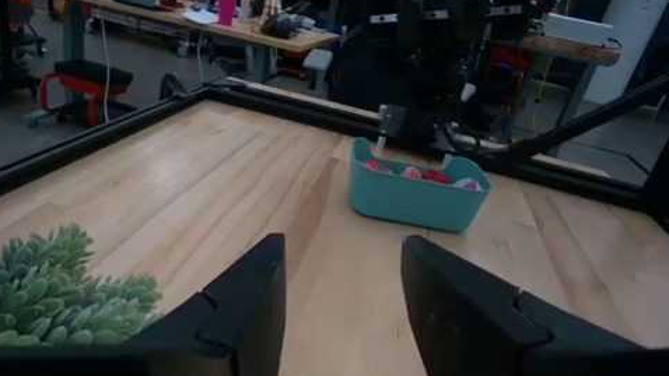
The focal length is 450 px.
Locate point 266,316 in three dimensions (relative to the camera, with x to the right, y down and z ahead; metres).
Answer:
(-0.012, 0.022, 0.077)

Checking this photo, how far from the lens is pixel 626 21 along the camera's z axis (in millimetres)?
4377

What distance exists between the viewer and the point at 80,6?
8.487ft

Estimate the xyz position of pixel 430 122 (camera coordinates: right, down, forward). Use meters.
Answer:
(0.150, -0.105, 0.730)

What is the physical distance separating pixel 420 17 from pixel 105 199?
15.44 inches

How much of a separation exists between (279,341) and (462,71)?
65.4 cm

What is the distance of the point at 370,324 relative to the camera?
34.8cm

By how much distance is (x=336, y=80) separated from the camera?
2239mm

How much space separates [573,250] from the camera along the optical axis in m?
0.545

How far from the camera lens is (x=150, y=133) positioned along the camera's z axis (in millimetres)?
592

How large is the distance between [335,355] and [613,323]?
27.4 cm

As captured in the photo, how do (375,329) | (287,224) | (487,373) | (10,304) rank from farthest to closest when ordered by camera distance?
(287,224) → (375,329) → (10,304) → (487,373)

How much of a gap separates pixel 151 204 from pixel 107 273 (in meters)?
0.112

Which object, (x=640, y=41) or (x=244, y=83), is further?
(x=640, y=41)

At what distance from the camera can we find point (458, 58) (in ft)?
2.170

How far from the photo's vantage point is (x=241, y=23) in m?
2.152

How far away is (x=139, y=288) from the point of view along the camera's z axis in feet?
0.598

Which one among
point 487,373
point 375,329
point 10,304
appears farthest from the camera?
point 375,329

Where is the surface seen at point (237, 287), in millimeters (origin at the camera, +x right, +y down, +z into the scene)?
(-17, 17, 76)

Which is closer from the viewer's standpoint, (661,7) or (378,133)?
(378,133)

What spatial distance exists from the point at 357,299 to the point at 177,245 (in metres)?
0.160

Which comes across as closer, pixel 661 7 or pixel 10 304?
pixel 10 304

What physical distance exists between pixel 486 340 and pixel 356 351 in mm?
267
